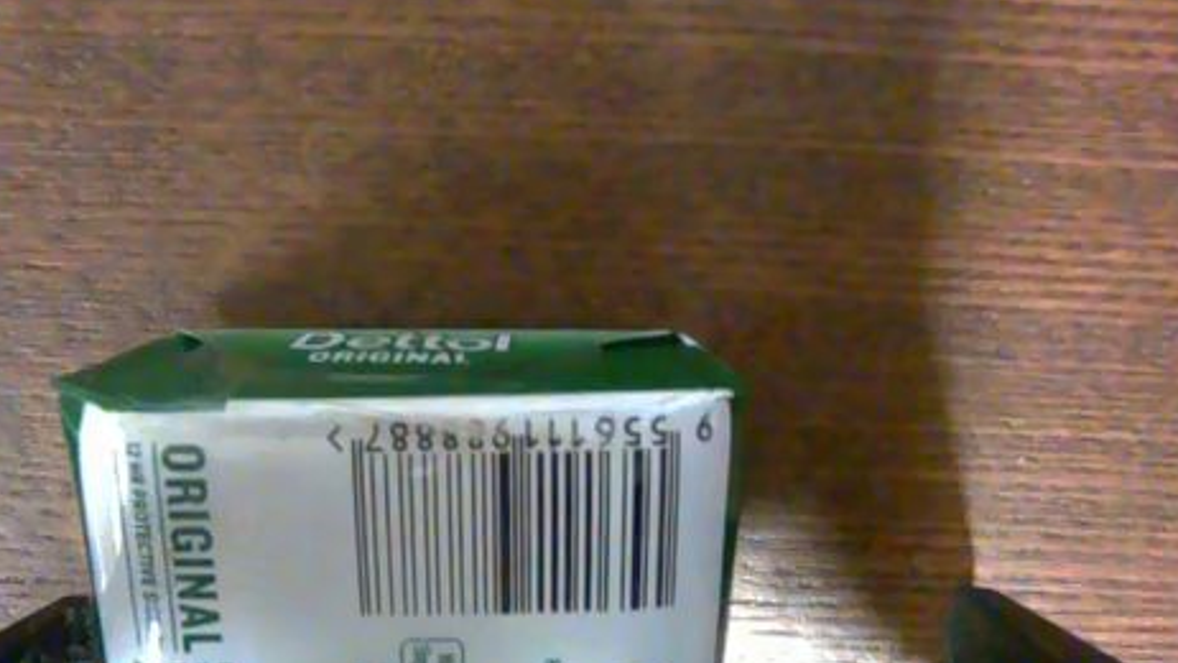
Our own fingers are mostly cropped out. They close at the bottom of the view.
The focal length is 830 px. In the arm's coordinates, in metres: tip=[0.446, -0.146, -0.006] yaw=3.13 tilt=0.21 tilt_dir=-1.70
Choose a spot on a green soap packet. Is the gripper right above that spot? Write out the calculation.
Green soap packet: at (421, 546)
Spot straight below the gripper: (500, 642)
Gap right in the image ≈ -0.007 m
Gap up in the image ≈ 0.023 m
Image right, in the arm's axes = (cos(yaw), sin(yaw)) = (cos(3.13), sin(3.13)) = (-1.000, 0.012)
Image up, in the arm's axes = (-sin(yaw), cos(yaw)) = (-0.012, -1.000)
Move = gap right × image right + gap up × image up = -0.007 × (-1.000, 0.012) + 0.023 × (-0.012, -1.000) = (0.007, -0.023) m
Target = tip + move = (0.446, -0.146) + (0.007, -0.023) = (0.453, -0.169) m
Distance to move = √(0.007² + (-0.023)²) = 0.024 m
Lined up (within 0.02 m)? 0.024 ≥ 0.02, so no
